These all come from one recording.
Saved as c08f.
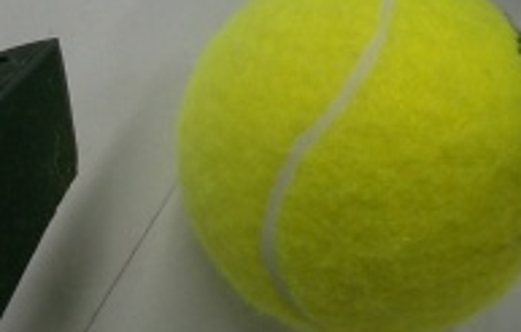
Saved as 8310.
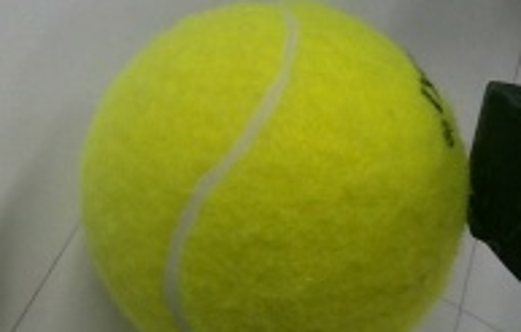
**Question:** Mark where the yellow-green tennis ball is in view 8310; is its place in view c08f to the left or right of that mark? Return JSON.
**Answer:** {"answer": "right"}

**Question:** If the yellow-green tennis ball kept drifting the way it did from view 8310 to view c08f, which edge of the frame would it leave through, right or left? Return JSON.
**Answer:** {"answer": "right"}

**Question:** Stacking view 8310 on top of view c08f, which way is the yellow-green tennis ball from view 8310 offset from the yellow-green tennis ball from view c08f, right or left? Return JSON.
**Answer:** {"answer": "left"}

